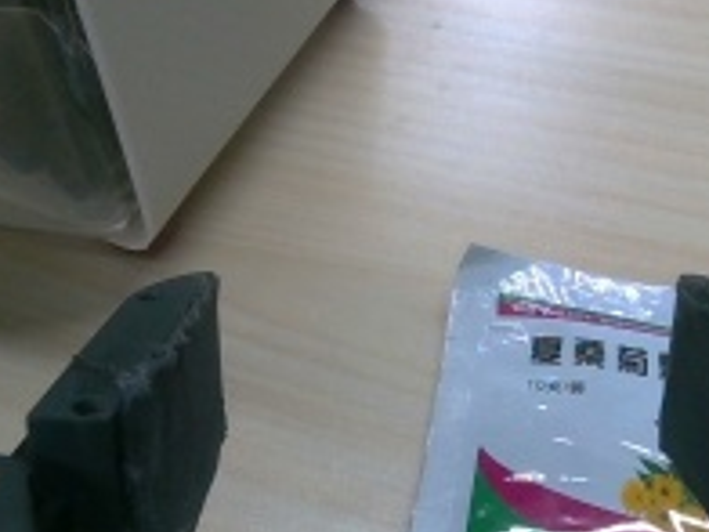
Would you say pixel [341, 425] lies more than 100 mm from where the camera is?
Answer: yes
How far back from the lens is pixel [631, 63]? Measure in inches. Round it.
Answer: 10 in from the camera.
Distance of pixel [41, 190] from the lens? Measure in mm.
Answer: The depth is 161 mm.
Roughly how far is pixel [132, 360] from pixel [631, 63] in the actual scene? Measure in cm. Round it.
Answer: About 21 cm apart.
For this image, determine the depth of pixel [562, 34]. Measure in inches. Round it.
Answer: The depth is 10 in.
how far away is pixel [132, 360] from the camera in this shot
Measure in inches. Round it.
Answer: Close to 3 in.
